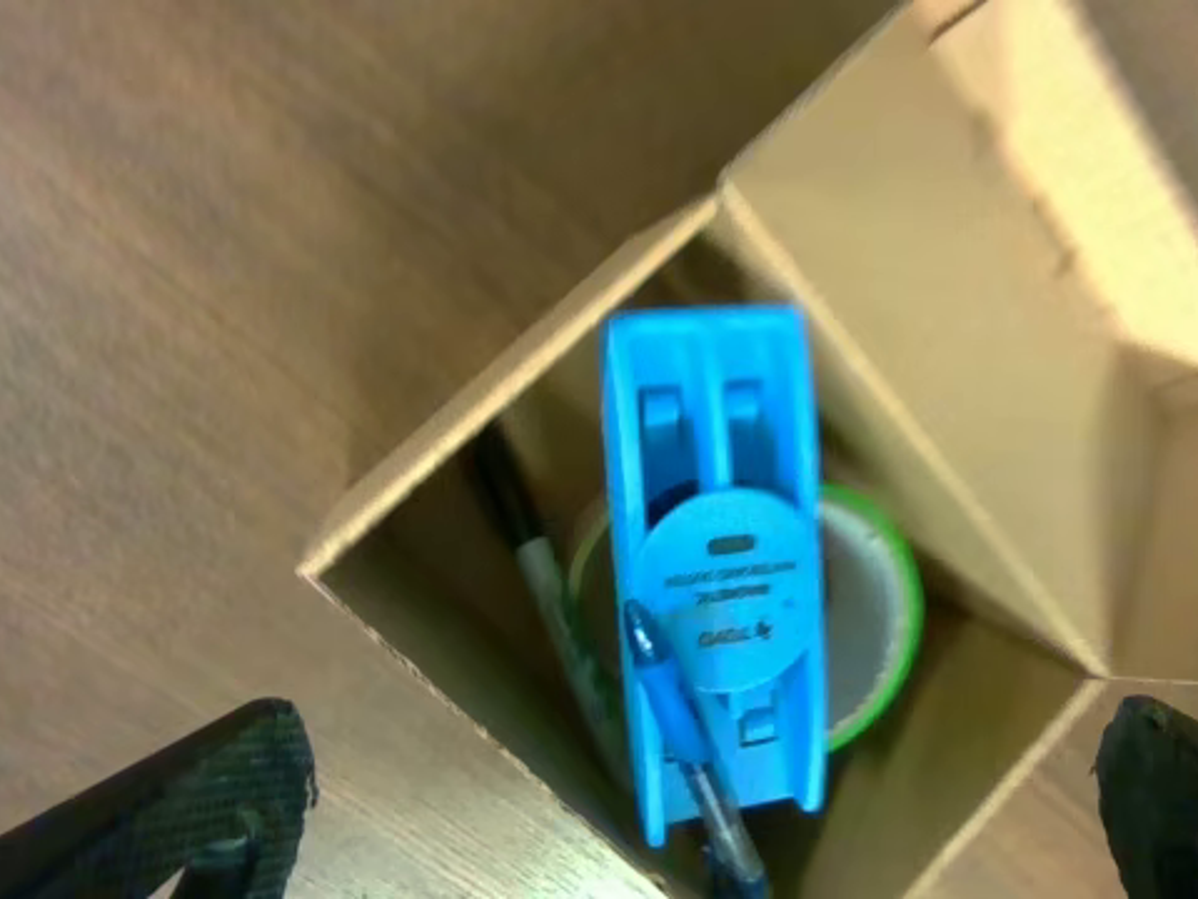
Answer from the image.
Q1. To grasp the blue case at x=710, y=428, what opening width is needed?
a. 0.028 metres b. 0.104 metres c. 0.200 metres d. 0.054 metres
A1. d

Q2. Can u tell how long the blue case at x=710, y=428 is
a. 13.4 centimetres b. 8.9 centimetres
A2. a

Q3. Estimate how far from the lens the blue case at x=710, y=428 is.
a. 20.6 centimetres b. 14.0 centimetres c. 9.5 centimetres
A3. a

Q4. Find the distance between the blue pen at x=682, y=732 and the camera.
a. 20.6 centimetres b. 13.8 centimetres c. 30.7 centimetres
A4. a

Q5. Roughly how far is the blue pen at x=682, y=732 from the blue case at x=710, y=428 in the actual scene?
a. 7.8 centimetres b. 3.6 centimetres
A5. a

